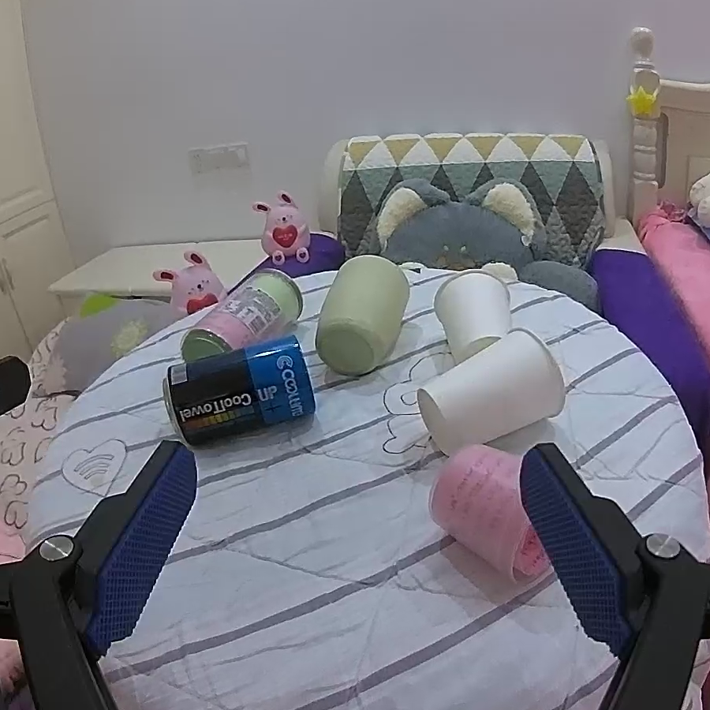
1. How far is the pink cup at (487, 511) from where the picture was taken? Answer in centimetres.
22.1
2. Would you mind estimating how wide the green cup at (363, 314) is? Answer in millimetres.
72
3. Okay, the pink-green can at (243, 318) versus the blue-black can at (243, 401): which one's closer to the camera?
blue-black can
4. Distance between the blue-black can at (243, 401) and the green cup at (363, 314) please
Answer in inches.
5.0
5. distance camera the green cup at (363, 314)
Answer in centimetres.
40.9
